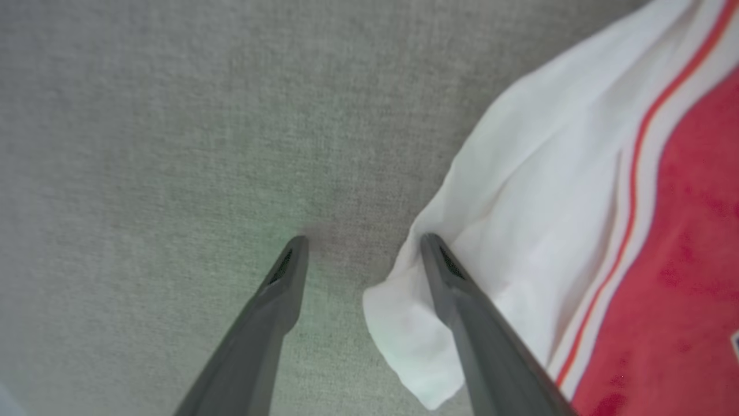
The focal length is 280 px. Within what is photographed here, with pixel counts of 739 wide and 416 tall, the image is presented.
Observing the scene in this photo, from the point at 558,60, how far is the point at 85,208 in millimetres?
166

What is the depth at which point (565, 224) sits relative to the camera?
0.307 ft

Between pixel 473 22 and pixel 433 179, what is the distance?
0.149 ft

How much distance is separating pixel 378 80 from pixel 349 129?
0.054 ft

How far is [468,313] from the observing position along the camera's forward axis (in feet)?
0.236

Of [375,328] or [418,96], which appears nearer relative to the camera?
[418,96]

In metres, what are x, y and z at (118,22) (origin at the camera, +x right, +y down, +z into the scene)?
(-0.075, -0.053, 0.082)

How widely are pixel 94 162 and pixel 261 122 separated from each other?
64 millimetres

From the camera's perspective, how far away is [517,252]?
9.4cm

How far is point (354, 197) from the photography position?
0.095m

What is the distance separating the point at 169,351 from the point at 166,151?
3.59 inches

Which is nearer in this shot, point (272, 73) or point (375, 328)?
point (272, 73)

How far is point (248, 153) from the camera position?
9.2 cm

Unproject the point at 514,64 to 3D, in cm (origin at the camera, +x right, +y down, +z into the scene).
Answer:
(4.2, -3.8, 8.0)

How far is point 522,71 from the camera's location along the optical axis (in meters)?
0.081

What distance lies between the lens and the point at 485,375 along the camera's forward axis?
6.1cm

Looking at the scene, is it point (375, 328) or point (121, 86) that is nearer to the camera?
point (121, 86)

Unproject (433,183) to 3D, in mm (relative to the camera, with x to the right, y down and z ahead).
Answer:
(21, -5, 92)

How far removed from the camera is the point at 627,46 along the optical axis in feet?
0.252

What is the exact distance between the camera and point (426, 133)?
87 millimetres

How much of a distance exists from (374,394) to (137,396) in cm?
11.9
